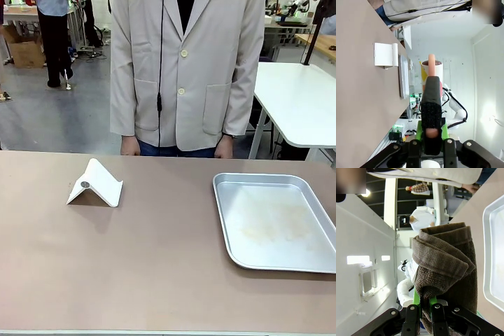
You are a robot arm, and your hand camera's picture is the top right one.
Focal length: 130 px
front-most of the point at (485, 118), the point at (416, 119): the point at (416, 119)
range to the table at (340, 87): 1 foot
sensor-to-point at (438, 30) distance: 11 feet
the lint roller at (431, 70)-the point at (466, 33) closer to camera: the lint roller at (431, 70)
